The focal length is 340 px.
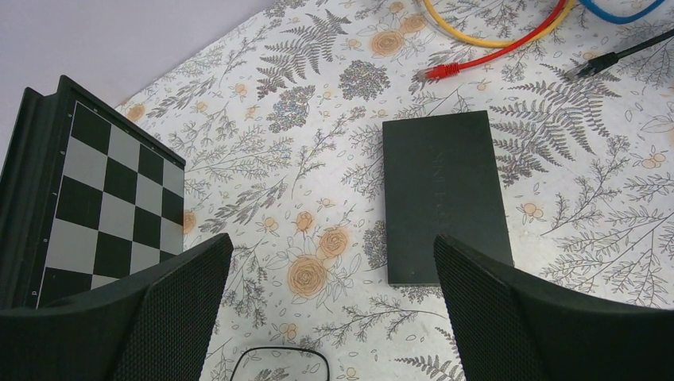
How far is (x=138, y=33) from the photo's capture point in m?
0.433

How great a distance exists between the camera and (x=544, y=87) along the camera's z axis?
34.1cm

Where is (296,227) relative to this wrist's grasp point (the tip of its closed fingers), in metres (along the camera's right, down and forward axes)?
(-0.041, 0.015, 0.201)

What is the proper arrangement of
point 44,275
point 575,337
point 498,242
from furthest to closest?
1. point 498,242
2. point 44,275
3. point 575,337

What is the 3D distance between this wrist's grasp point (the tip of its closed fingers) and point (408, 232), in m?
0.159

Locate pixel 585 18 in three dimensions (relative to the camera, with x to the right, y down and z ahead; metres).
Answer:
(0.262, -0.187, 0.359)

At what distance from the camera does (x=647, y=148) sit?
297 mm

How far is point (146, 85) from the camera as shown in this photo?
49.1 centimetres

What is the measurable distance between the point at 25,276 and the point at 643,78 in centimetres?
52.5

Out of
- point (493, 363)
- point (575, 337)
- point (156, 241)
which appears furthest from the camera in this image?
point (156, 241)

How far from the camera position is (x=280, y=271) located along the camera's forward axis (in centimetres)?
33.7

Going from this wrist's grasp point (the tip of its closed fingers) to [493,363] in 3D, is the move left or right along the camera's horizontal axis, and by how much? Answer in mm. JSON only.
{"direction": "right", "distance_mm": 45}

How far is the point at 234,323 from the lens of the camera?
329mm

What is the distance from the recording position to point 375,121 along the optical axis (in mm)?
375

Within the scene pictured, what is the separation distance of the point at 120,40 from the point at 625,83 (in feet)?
1.860

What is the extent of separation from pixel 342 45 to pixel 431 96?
0.453 feet

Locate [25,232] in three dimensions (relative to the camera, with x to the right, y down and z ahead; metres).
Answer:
(-0.208, 0.026, 0.224)

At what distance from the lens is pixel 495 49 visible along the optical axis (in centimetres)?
37.2

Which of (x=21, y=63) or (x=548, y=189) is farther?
(x=21, y=63)

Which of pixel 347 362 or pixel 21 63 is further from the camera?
pixel 21 63

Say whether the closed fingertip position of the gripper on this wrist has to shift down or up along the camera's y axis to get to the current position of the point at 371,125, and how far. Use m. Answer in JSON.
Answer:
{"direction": "up", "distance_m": 0.094}

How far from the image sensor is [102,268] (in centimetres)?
26.9

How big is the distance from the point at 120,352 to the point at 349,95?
1.183 ft

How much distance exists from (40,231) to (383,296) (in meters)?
0.263

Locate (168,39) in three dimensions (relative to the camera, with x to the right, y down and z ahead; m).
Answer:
(-0.230, -0.210, 0.457)

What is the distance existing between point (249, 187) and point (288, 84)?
0.141 m
